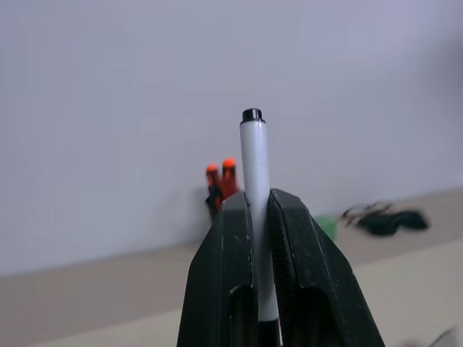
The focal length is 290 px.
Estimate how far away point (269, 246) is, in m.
0.09
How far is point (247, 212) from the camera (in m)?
0.08
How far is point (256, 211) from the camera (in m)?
0.09
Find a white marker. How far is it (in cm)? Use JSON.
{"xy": [253, 130], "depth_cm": 9.4}
